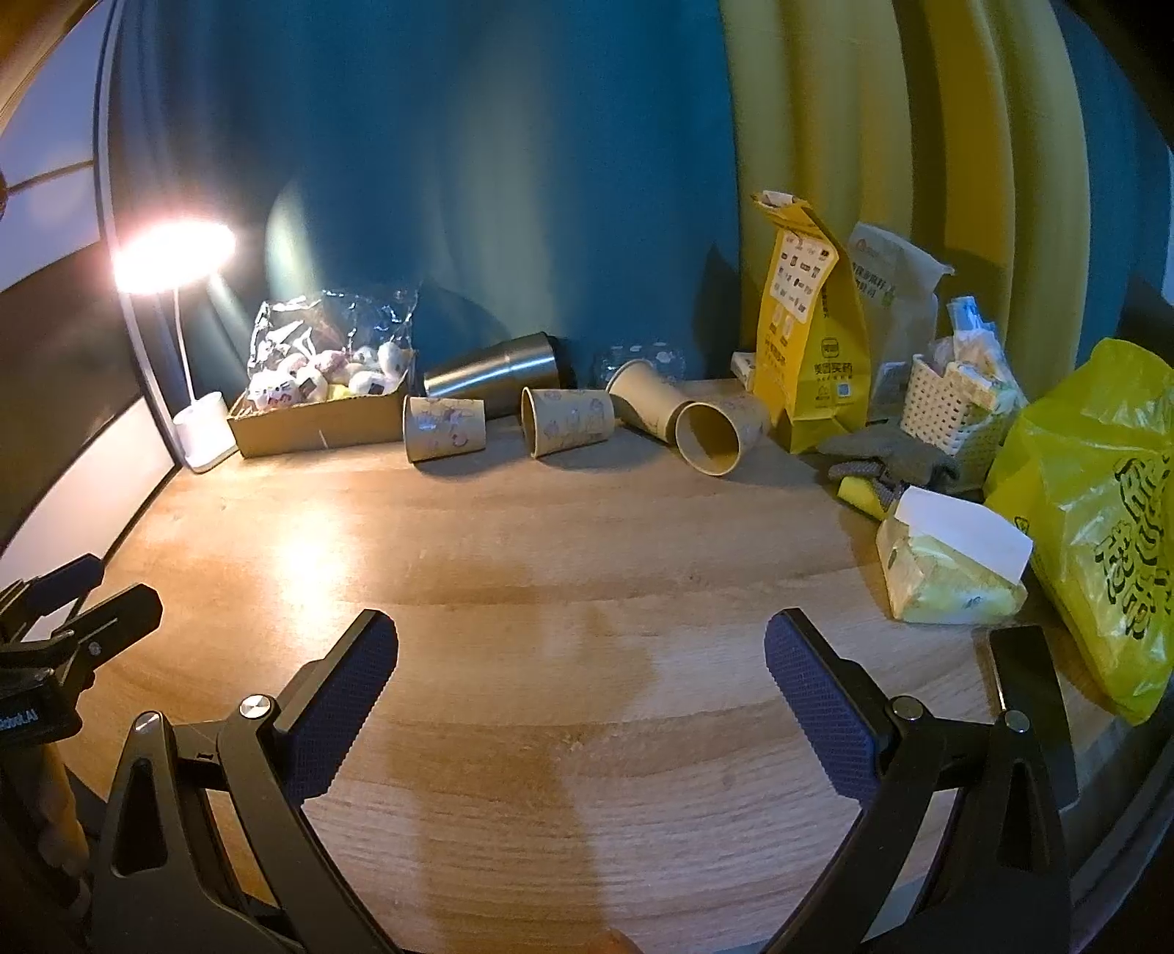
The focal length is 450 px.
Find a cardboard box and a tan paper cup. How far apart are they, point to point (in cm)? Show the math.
Cardboard box: at (368, 419), depth ≈ 47.8 cm
Tan paper cup: at (438, 425), depth ≈ 43.4 cm
Offset in the image plane ≈ 10.6 cm
Depth offset = 47.8 − 43.4 = 4.4 cm
Straight-line distance = √(offset in the image plane² + depth offset²) = √(10.6² + 4.4²) = 11.5 cm
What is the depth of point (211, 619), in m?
0.281
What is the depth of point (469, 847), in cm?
17.5
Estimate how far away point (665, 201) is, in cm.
46.4
